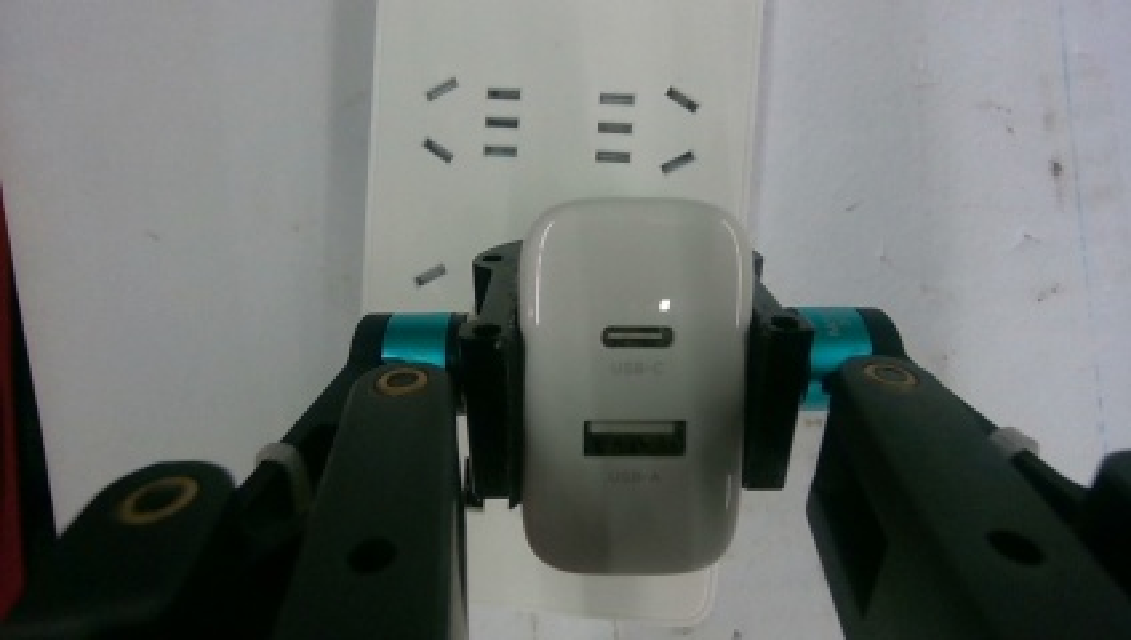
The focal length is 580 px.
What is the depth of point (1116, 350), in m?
0.15
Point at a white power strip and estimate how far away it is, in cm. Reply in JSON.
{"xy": [550, 102], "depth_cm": 12.9}
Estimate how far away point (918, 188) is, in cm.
15.1
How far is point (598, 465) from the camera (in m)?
0.09
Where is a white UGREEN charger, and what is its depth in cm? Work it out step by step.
Pixel: (633, 273)
Edge pixels: (637, 201), (637, 572)
Apparent span = 572 - 201 = 371 px
Real span: about 6.1 cm
Depth = focal length * real span / apparent span = 580 * 6.1 / 371 = 9.5 cm
